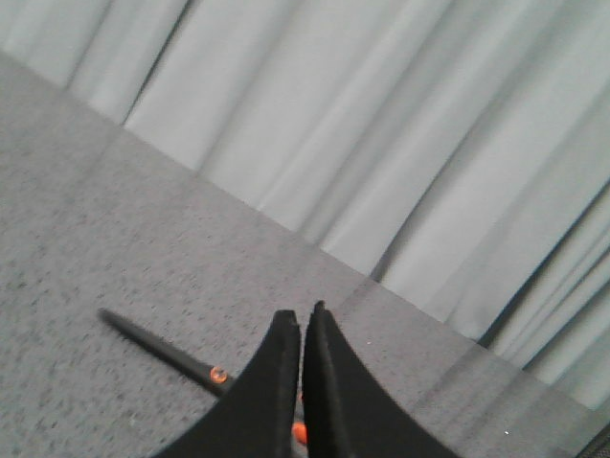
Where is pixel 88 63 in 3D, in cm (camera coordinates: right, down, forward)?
(-25.2, -19.2, 54.8)

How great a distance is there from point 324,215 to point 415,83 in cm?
21.2

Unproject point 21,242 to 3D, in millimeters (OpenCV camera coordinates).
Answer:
(-174, 8, 294)

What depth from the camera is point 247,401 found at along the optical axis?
75mm

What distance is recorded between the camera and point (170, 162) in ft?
1.91

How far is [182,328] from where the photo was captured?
32.5 cm

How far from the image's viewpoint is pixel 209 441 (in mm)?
65

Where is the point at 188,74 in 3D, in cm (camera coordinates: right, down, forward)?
(-13.9, -18.4, 55.6)

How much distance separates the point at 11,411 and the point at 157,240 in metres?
0.21

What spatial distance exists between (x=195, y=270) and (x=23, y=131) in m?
0.19

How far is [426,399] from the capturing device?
482 millimetres

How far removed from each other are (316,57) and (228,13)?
0.12 meters

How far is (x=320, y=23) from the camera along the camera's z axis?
0.57 meters

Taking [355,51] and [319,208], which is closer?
[355,51]

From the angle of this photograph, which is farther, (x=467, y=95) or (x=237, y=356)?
(x=467, y=95)

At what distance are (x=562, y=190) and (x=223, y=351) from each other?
574mm

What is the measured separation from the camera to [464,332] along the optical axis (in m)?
0.78

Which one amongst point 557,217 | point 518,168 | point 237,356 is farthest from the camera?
point 557,217

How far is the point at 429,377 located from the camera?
53.1 cm

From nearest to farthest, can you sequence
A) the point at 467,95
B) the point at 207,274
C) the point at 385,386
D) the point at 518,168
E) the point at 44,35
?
1. the point at 207,274
2. the point at 385,386
3. the point at 44,35
4. the point at 467,95
5. the point at 518,168

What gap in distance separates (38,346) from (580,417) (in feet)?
2.75

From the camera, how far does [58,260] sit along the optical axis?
303mm

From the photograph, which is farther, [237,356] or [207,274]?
[207,274]
